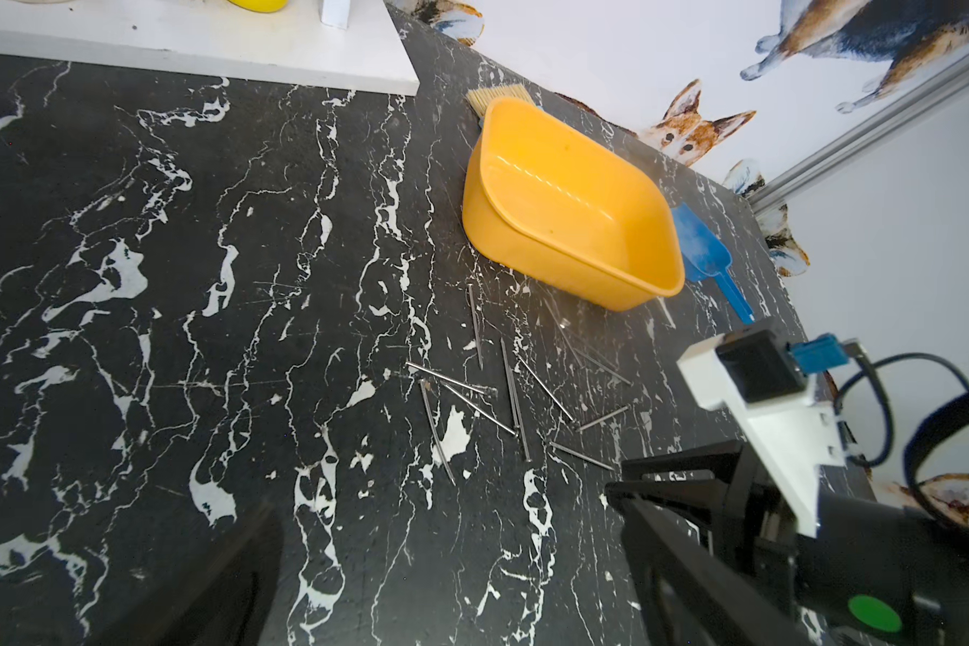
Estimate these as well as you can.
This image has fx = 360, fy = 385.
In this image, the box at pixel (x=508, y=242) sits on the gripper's right.
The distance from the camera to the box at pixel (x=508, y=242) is 31 centimeters.
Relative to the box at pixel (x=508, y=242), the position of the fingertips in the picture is lower.
